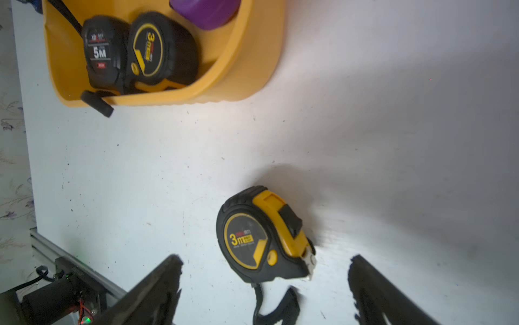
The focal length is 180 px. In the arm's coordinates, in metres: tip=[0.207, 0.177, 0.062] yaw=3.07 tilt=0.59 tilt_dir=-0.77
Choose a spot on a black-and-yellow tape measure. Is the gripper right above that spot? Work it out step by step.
Black-and-yellow tape measure: at (267, 248)
Where the gripper would land: (278, 244)
Error right in the picture ≈ -0.008 m
Error up in the picture ≈ -0.006 m
Picture right, in the arm's axes = (cos(yaw), sin(yaw)) = (cos(3.07), sin(3.07)) = (-0.997, 0.072)
Picture up, in the arm's axes = (-sin(yaw), cos(yaw)) = (-0.072, -0.997)
Move = error right × picture right + error up × picture up = -0.008 × (-0.997, 0.072) + (-0.006) × (-0.072, -0.997) = (0.008, 0.005) m
Goal = tip + move = (0.207, 0.177) + (0.008, 0.005) = (0.215, 0.182) m
Length of the move = √(0.008² + 0.005²) = 0.009 m
Lined up (within 0.02 m)? 0.009 < 0.02, so yes
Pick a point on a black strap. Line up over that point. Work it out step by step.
Black strap: at (285, 313)
Where the gripper would land: (278, 244)
Error right in the picture ≈ -0.005 m (measured parallel to the ground, though from here the point appears right of the landing spot)
Error up in the picture ≈ -0.074 m
Picture right, in the arm's axes = (cos(yaw), sin(yaw)) = (cos(3.07), sin(3.07)) = (-0.997, 0.072)
Picture up, in the arm's axes = (-sin(yaw), cos(yaw)) = (-0.072, -0.997)
Move = error right × picture right + error up × picture up = -0.005 × (-0.997, 0.072) + (-0.074) × (-0.072, -0.997) = (0.010, 0.073) m
Goal = tip + move = (0.207, 0.177) + (0.010, 0.073) = (0.217, 0.250) m
Length of the move = √(0.010² + 0.073²) = 0.074 m
Lined up before the move (within 0.02 m)? 0.074 ≥ 0.02, so no
